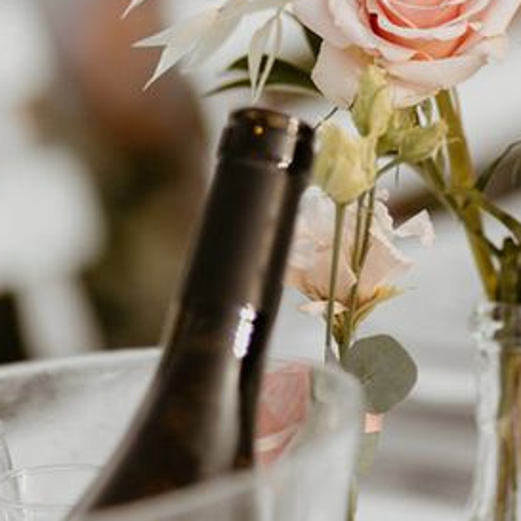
Query: What depth does the camera see point (342, 283) at in m?
Result: about 1.20 metres
Query: Looking at this photo, what's the depth of the wine bottle at (216, 319) in m?
Result: about 1.06 metres
Query: What is the distance between point (424, 8) and the wine bottle at (216, 319), measured point to point in m?
Result: about 0.15 metres
Query: Need depth of point (516, 304) from the camera. Report lengths in m.
Result: about 1.22 metres
Query: Checking: how far is point (424, 8) from my camera right now in m?
Result: about 1.16 metres
Query: What's the camera depth reading for point (453, 176) in m?
Result: about 1.22 metres
Query: Distance from point (342, 283) to point (516, 304) in m?
Result: about 0.06 metres
